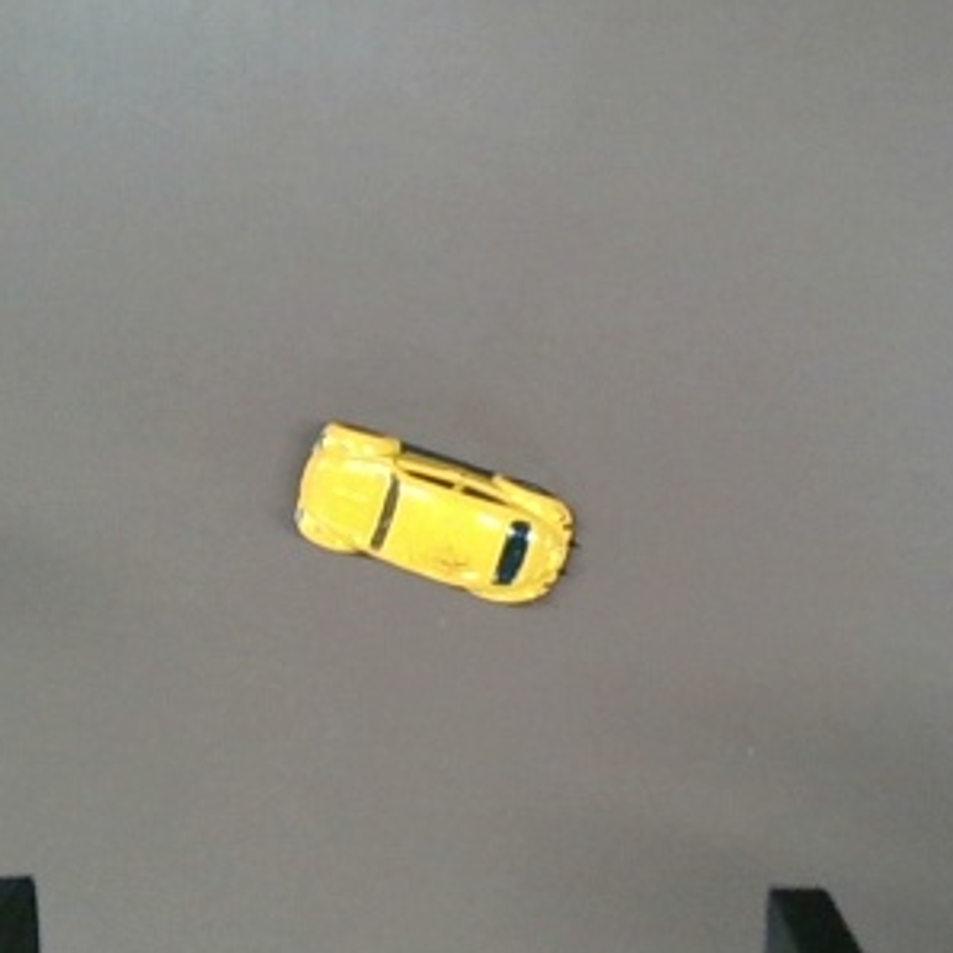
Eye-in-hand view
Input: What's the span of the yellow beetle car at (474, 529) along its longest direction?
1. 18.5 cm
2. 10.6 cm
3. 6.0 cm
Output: 2. 10.6 cm
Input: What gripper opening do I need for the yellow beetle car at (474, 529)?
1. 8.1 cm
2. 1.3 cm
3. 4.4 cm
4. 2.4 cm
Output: 3. 4.4 cm
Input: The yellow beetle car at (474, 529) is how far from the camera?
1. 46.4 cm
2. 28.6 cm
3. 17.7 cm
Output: 1. 46.4 cm
